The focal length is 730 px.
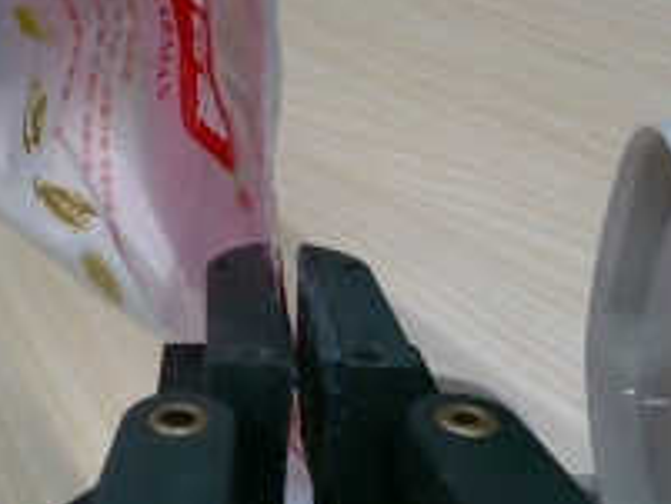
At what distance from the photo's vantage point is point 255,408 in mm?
77

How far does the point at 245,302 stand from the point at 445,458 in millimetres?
34

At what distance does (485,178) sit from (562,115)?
0.066 metres

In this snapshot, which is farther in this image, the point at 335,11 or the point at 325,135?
the point at 335,11

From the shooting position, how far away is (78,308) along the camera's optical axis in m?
0.366

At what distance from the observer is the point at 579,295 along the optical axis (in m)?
0.322

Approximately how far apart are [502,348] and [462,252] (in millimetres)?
59

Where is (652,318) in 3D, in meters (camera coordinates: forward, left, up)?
(0.148, -0.059, -0.013)

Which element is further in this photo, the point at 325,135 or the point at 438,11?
the point at 438,11

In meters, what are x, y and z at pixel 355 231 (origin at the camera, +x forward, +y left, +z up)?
(0.374, -0.009, 0.010)

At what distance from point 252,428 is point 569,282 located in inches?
10.76

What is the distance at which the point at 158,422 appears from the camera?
6.8 cm

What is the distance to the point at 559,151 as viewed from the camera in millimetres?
394

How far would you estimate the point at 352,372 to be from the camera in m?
0.077

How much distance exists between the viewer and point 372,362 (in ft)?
0.257

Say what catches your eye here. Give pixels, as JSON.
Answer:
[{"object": "bag", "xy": [98, 75]}]

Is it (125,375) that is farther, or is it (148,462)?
(125,375)

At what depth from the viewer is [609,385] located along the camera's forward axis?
155 mm
